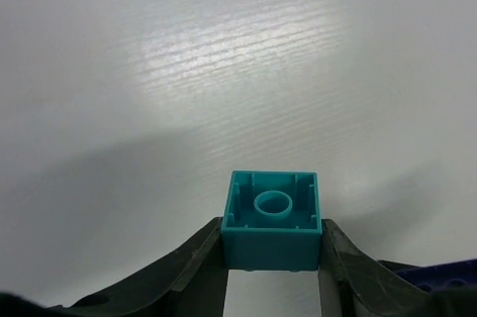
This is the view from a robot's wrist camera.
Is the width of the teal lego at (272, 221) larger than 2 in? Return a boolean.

False

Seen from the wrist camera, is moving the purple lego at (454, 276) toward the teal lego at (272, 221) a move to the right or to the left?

Left

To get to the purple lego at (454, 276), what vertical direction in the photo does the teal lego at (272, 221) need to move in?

Down

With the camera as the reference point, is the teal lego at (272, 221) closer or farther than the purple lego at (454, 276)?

Closer

